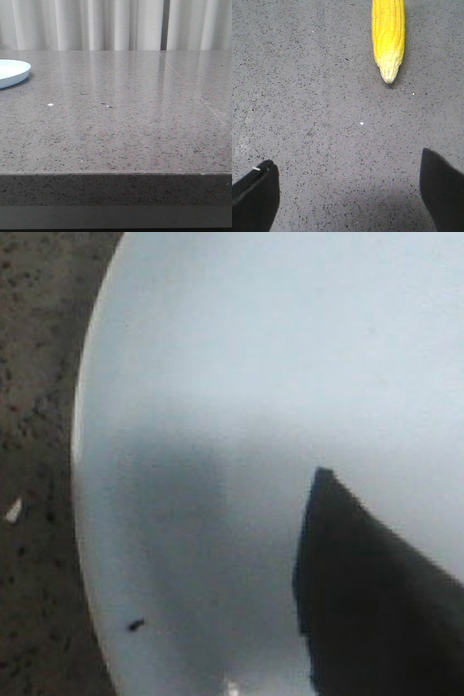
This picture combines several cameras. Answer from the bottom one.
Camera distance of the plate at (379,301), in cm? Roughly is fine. 18 centimetres
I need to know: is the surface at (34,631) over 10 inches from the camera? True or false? False
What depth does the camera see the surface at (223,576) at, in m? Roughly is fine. 0.17 metres
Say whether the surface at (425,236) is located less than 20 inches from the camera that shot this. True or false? True
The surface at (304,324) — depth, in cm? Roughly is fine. 18 centimetres
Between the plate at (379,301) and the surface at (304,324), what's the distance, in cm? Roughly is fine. 2 centimetres
